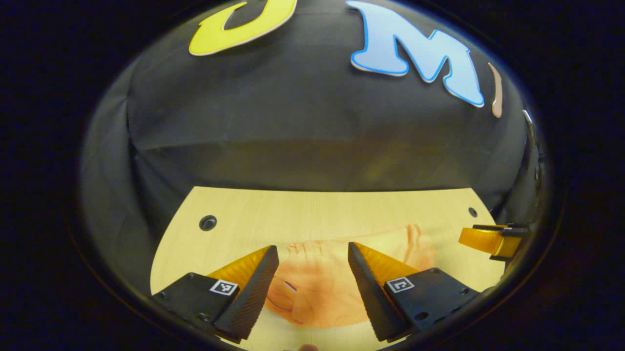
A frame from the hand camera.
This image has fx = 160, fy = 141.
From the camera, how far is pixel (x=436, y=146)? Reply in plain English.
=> In camera coordinates, pixel (x=436, y=146) has a depth of 35.9 cm.
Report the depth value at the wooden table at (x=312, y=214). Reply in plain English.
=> The camera is separated from the wooden table at (x=312, y=214) by 43.2 cm.
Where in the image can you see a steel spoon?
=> I don't see the steel spoon anywhere in the frame.
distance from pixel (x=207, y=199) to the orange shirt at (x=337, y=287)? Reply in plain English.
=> The distance from pixel (x=207, y=199) to the orange shirt at (x=337, y=287) is 49.9 cm.
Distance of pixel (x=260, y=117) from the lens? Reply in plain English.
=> The estimated depth of pixel (x=260, y=117) from the camera is 34.0 cm.
